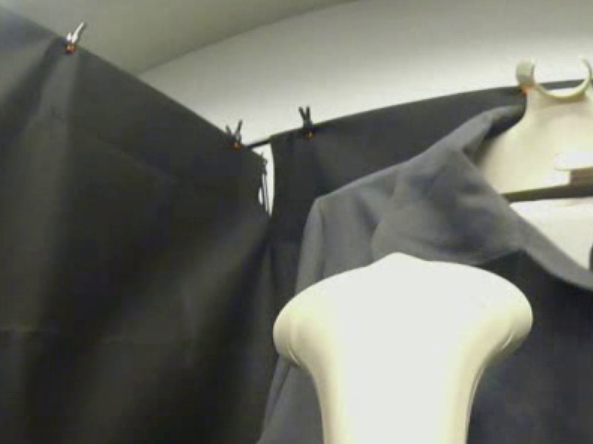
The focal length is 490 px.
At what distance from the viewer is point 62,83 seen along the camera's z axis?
83.5 centimetres

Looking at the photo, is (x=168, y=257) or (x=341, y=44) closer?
(x=168, y=257)

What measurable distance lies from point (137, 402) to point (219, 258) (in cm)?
45.1

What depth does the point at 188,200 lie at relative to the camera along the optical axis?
1.096 meters

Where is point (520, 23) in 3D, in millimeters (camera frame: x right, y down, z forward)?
(764, -935, 1616)

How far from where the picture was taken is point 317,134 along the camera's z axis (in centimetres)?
138.8

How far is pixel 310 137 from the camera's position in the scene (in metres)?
1.394

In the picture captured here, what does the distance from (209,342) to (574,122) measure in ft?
2.675

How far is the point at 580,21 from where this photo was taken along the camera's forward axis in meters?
1.506

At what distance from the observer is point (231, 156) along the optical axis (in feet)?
4.372

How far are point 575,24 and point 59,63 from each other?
65.09 inches

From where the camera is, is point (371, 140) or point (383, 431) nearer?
point (383, 431)

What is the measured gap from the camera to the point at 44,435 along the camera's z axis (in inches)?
21.58

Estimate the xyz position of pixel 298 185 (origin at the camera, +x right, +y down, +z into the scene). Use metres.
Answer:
(0.001, -0.115, 1.333)

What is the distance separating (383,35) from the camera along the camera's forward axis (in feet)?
6.196

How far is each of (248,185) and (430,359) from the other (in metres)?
1.243

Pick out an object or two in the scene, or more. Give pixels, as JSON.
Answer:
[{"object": "white hanger", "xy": [574, 144]}]

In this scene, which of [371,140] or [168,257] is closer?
[168,257]
